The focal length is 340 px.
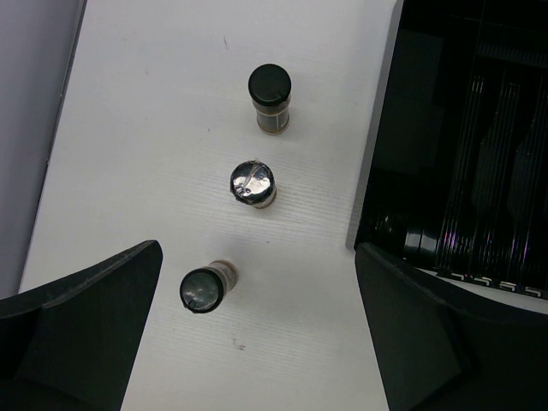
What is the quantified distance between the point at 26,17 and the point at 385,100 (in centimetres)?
44.6

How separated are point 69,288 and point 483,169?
44.0 cm

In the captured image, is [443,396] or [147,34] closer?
[443,396]

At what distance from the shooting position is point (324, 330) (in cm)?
40.0

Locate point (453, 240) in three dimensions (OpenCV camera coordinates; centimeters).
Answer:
(21.3, 3.4, 38.7)

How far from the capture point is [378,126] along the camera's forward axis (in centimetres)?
40.3

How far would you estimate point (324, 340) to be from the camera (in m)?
0.399

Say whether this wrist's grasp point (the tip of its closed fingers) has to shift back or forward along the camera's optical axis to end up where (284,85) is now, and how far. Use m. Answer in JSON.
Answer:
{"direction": "forward", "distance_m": 0.162}

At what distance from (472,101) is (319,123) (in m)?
0.183

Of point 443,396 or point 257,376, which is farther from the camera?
point 257,376

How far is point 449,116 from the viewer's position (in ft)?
1.322

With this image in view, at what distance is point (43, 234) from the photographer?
420mm

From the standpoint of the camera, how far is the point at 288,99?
32.8cm

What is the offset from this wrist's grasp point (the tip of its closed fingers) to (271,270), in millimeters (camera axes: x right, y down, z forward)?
(7, 55, 257)

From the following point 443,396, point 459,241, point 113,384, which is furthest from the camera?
point 459,241

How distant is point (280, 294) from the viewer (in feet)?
1.326

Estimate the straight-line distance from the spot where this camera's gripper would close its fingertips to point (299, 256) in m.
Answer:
0.262

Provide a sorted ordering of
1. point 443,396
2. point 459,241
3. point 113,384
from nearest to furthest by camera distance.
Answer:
point 443,396 < point 113,384 < point 459,241

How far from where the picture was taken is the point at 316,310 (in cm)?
40.1

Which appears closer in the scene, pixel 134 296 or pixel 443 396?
pixel 443 396

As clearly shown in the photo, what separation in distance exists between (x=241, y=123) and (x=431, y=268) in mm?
282

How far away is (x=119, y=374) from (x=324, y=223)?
1.056ft

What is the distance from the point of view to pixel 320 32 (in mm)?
423

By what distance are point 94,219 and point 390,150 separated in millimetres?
375

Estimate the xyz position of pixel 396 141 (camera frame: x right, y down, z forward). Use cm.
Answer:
(15.2, -8.3, 40.2)

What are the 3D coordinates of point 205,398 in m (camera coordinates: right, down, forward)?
(-0.078, 0.227, 0.401)

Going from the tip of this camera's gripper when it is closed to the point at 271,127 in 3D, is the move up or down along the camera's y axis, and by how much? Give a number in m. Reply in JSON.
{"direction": "up", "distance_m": 0.114}
